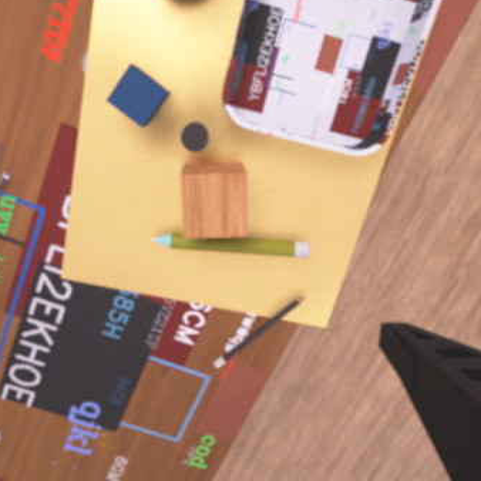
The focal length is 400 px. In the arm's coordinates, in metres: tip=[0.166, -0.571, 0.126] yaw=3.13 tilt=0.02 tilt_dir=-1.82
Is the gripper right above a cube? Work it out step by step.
Cube: at (138, 96)
Spot straight below the gripper: (194, 176)
Offset right in the picture: about -0.039 m
Offset up in the picture: about 0.057 m
Picture right, in the arm's axes = (cos(yaw), sin(yaw)) = (cos(3.13), sin(3.13)) = (-1.000, 0.012)
Picture up, in the arm's axes = (-sin(yaw), cos(yaw)) = (-0.012, -1.000)
Move = offset right * picture right + offset up * picture up = -0.039 * (-1.000, 0.012) + 0.057 * (-0.012, -1.000) = (0.038, -0.057) m
Target = tip + move = (0.166, -0.571) + (0.038, -0.057) = (0.204, -0.628) m
Length of the move = sqrt(0.038^2 + (-0.057)^2) = 0.069 m
Lined up (within 0.02 m)? 0.069 >= 0.02, so no
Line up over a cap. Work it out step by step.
Cap: at (194, 137)
Spot straight below the gripper: (194, 176)
Offset right in the picture: about 0.001 m
Offset up in the picture: about 0.026 m
Picture right, in the arm's axes = (cos(yaw), sin(yaw)) = (cos(3.13), sin(3.13)) = (-1.000, 0.012)
Picture up, in the arm's axes = (-sin(yaw), cos(yaw)) = (-0.012, -1.000)
Move = offset right * picture right + offset up * picture up = 0.001 * (-1.000, 0.012) + 0.026 * (-0.012, -1.000) = (-0.001, -0.026) m
Target = tip + move = (0.166, -0.571) + (-0.001, -0.026) = (0.165, -0.597) m
Length of the move = sqrt((-0.001)^2 + (-0.026)^2) = 0.026 m
Lined up before moving (within 0.02 m)? 0.026 >= 0.02, so no
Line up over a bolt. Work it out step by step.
Bolt: at (0, 182)
Spot straight below the gripper: (194, 176)
Offset right in the picture: about -0.164 m
Offset up in the picture: about -0.011 m
Picture right, in the arm's axes = (cos(yaw), sin(yaw)) = (cos(3.13), sin(3.13)) = (-1.000, 0.012)
Picture up, in the arm's axes = (-sin(yaw), cos(yaw)) = (-0.012, -1.000)
Move = offset right * picture right + offset up * picture up = -0.164 * (-1.000, 0.012) + (-0.011) * (-0.012, -1.000) = (0.164, 0.009) m
Target = tip + move = (0.166, -0.571) + (0.164, 0.009) = (0.330, -0.562) m
Length of the move = sqrt(0.164^2 + 0.009^2) = 0.164 m
Lined up before moving (within 0.02 m)? 0.164 >= 0.02, so no
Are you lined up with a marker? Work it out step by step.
Marker: at (236, 245)
Spot straight below the gripper: (194, 176)
Offset right in the picture: about 0.035 m
Offset up in the picture: about -0.070 m
Picture right, in the arm's axes = (cos(yaw), sin(yaw)) = (cos(3.13), sin(3.13)) = (-1.000, 0.012)
Picture up, in the arm's axes = (-sin(yaw), cos(yaw)) = (-0.012, -1.000)
Move = offset right * picture right + offset up * picture up = 0.035 * (-1.000, 0.012) + (-0.070) * (-0.012, -1.000) = (-0.034, 0.070) m
Target = tip + move = (0.166, -0.571) + (-0.034, 0.070) = (0.132, -0.501) m
Length of the move = sqrt((-0.034)^2 + 0.070^2) = 0.078 m
Lined up (within 0.02 m)? 0.078 >= 0.02, so no
